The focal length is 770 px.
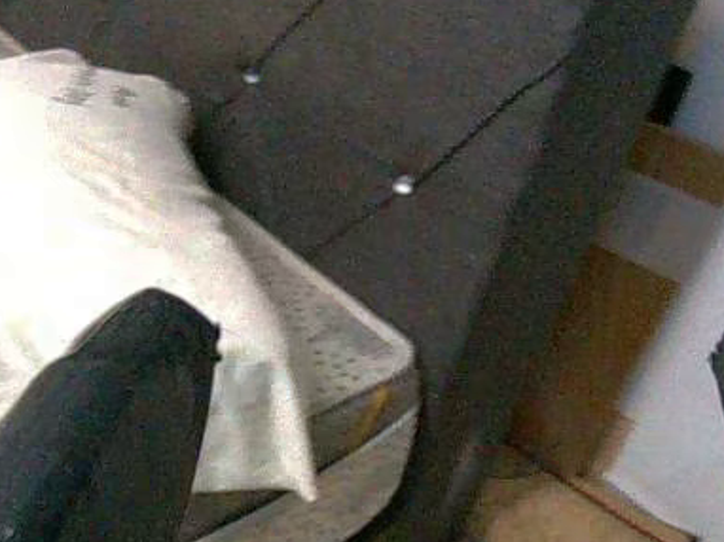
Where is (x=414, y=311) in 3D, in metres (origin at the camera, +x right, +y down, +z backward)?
(0.054, 0.043, -0.811)

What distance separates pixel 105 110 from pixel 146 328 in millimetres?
735

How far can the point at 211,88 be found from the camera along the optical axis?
984 millimetres

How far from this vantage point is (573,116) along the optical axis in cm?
68.5

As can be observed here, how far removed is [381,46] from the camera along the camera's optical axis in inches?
30.52

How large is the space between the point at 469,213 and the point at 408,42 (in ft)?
0.570

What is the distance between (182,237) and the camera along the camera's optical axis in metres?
0.628

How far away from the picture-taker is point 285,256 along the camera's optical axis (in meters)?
0.907

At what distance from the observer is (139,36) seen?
3.513 ft

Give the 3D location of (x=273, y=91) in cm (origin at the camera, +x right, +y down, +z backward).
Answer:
(-10.0, -20.3, -90.0)

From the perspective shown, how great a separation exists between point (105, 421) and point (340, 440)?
67.6cm

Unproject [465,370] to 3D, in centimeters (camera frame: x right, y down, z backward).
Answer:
(10.9, 10.6, -81.3)

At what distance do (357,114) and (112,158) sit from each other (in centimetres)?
25.4

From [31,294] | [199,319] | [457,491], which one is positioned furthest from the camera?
[457,491]

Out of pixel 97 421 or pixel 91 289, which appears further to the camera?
pixel 91 289

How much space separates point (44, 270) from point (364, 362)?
1.075ft

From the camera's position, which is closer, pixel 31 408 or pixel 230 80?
pixel 31 408

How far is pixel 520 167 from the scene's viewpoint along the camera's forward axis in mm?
693

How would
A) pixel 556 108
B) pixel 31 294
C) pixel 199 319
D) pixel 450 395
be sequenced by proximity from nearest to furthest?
pixel 199 319 < pixel 31 294 < pixel 556 108 < pixel 450 395

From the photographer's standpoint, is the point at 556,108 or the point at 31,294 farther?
the point at 556,108

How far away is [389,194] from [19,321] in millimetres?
395

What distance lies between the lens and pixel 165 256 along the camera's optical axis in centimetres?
59.8

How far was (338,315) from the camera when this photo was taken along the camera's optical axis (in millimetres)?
829
